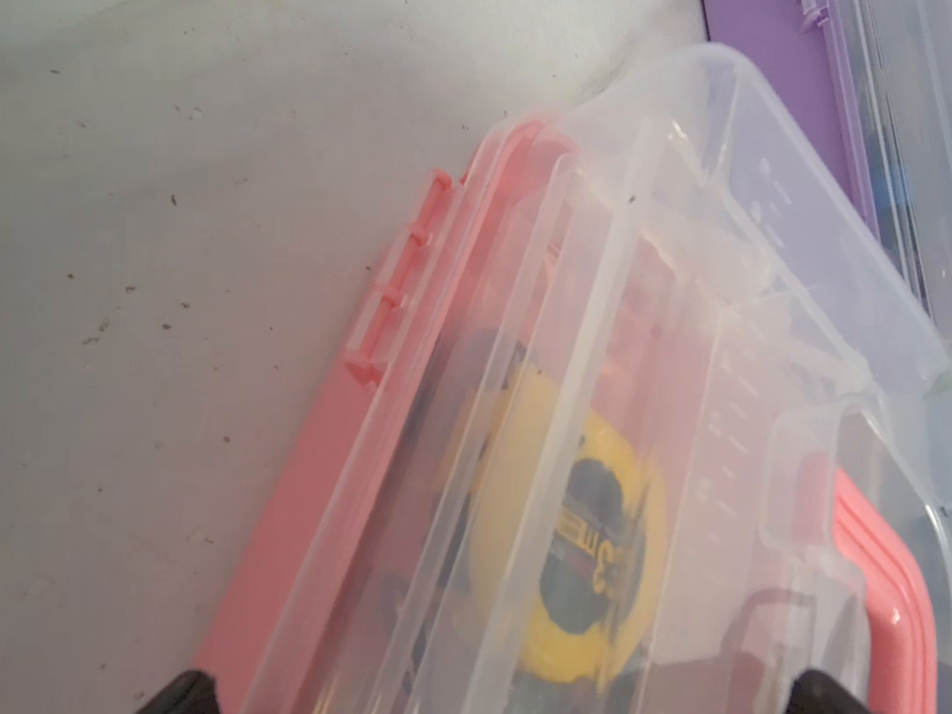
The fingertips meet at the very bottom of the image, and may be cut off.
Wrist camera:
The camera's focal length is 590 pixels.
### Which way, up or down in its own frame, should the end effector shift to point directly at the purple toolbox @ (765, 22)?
It's up in the gripper's frame.

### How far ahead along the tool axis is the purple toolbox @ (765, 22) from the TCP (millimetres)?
Roughly 318 mm.

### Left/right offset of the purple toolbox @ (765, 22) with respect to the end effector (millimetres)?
It's 143 mm to the right.

